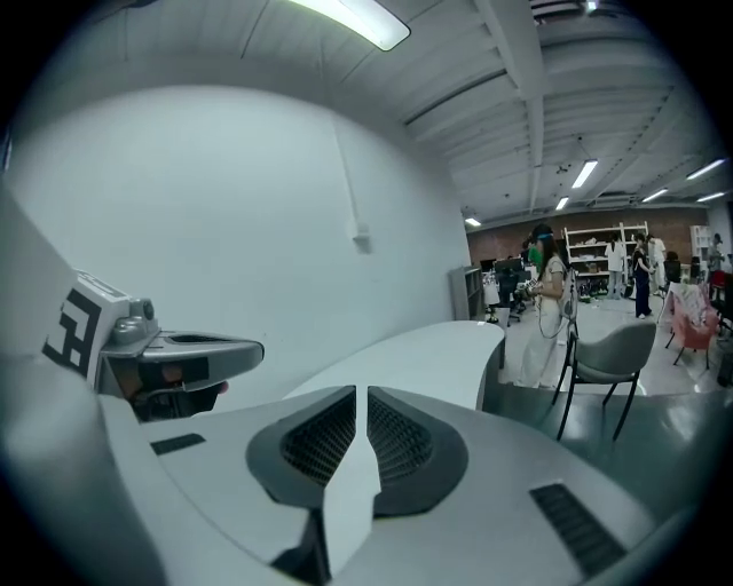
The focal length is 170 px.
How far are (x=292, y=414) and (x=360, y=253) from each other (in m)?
0.826

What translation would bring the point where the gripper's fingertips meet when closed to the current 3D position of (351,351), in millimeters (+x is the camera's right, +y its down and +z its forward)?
(-50, 186, 685)

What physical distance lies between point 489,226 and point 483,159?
2.962 m

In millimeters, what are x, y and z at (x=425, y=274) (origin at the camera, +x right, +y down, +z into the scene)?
(463, -200, 1241)

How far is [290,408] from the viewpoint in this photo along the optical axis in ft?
0.241

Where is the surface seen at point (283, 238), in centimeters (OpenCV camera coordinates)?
(-30.2, -23.7, 60.4)

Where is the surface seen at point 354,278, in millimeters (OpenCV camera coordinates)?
(-42, -105, 815)

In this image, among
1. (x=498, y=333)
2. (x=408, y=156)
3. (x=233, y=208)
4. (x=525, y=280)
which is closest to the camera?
(x=233, y=208)

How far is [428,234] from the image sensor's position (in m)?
1.314

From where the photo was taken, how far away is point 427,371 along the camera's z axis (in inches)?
21.36

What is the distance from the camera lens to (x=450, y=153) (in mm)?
1764

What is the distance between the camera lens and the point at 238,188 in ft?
1.585

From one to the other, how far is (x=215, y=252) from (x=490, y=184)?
4.144m

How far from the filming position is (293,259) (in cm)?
63.1

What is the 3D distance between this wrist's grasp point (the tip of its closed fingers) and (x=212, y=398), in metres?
0.154

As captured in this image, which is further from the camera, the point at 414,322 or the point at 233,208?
the point at 414,322

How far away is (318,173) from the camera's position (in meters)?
0.692

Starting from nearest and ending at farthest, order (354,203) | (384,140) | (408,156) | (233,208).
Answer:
(233,208), (354,203), (384,140), (408,156)

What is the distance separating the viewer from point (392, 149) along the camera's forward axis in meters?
1.071

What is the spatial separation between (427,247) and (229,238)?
126.8cm

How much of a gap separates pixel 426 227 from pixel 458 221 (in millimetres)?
951

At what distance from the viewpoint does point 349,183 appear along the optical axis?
2.640 feet

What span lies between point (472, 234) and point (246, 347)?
5885 millimetres

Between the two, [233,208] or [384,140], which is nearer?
[233,208]

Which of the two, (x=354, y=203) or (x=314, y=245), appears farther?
(x=354, y=203)

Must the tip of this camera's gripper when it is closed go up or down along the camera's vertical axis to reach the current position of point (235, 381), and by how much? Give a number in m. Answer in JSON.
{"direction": "down", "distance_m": 0.217}

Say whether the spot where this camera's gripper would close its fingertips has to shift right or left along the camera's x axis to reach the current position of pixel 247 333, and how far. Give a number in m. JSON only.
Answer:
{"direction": "left", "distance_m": 0.381}
